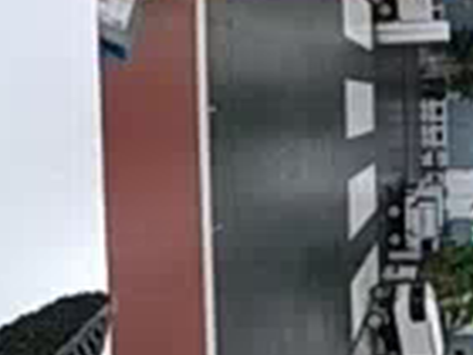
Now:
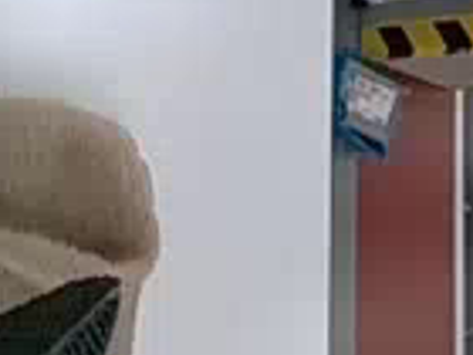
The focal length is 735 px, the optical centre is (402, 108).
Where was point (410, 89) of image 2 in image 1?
out of view
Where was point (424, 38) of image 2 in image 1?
out of view
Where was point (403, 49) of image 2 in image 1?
out of view
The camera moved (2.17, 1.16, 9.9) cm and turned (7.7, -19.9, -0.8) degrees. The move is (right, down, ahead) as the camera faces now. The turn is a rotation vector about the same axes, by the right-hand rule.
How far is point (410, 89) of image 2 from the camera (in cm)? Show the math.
In image 1: out of view, so can't triangulate
Estimated depth ≈ 273.4 cm
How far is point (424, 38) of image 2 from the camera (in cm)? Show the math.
In image 1: out of view, so can't triangulate
Estimated depth ≈ 221.8 cm
